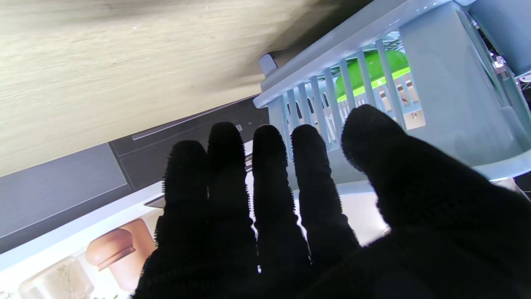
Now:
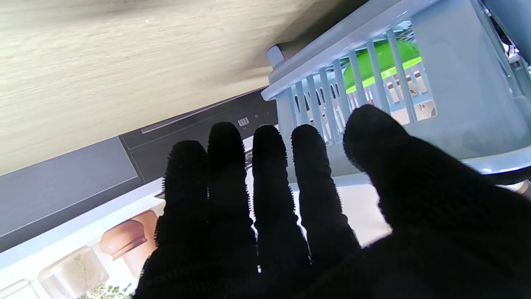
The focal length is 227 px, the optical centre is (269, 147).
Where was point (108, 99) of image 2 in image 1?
[96, 106]
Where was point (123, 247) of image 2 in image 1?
[109, 257]
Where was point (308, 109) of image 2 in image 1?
[300, 116]
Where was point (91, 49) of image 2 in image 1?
[77, 55]
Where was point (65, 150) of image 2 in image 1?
[52, 157]
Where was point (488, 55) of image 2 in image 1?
[475, 65]
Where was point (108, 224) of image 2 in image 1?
[95, 233]
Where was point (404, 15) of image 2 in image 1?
[394, 24]
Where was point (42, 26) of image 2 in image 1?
[24, 31]
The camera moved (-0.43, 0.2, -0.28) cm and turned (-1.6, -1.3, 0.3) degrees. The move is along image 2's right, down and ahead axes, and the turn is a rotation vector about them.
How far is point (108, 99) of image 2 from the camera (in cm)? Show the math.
Match in image 1: (96, 106)
Lens distortion: small
With the camera's turn undone = (96, 106) rotated by (1.6, 1.3, -0.3) degrees = (103, 101)
Parallax in x = 103 − 108 = -5 px, too small to triangulate
Depth by eye ≈ 27.2 cm
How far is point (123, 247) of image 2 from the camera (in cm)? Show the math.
Match in image 1: (109, 257)
Lens distortion: small
With the camera's turn undone = (109, 257) rotated by (1.6, 1.3, -0.3) degrees = (119, 248)
Parallax in x = 119 − 123 = -4 px, too small to triangulate
Depth by eye ≈ 44.3 cm
